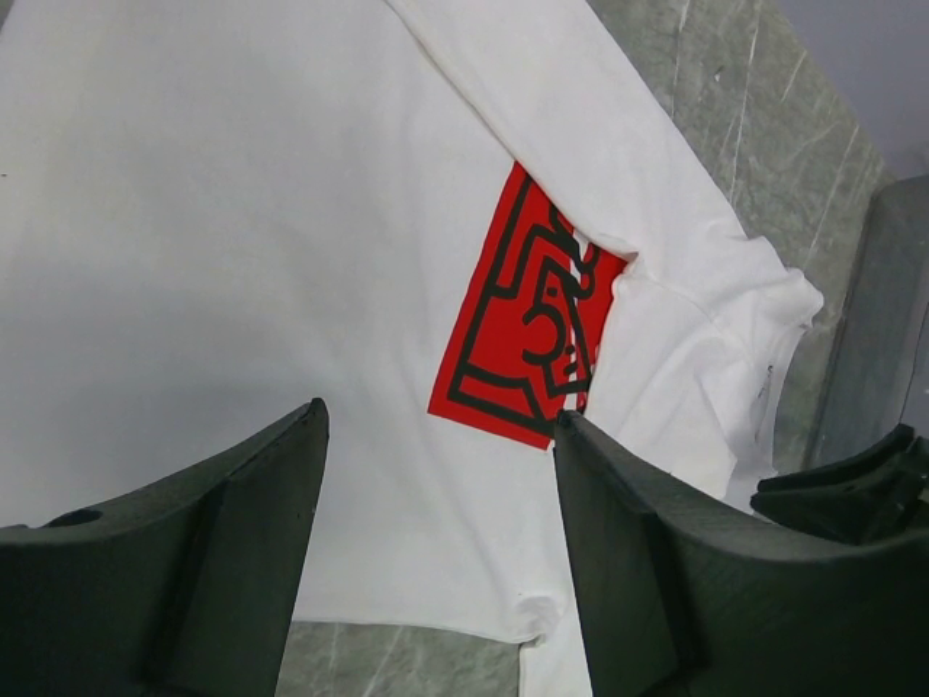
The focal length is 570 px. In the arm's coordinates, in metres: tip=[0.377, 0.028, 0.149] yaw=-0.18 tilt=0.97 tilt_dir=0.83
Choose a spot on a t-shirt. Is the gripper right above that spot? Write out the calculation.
T-shirt: at (430, 217)
Going straight down, the gripper lands at: (268, 365)
Offset right in the picture ≈ 0.086 m
Offset up in the picture ≈ 0.073 m
Picture right, in the arm's axes = (cos(yaw), sin(yaw)) = (cos(-0.18), sin(-0.18)) = (0.984, -0.179)
Picture up, in the arm's axes = (-sin(yaw), cos(yaw)) = (0.179, 0.984)
Move = offset right × picture right + offset up × picture up = 0.086 × (0.984, -0.179) + 0.073 × (0.179, 0.984) = (0.098, 0.056) m
New position = tip + move = (0.377, 0.028) + (0.098, 0.056) = (0.475, 0.084) m
Distance to move = √(0.098² + 0.056²) = 0.113 m
Lined up (within 0.02 m)? 0.113 ≥ 0.02, so no
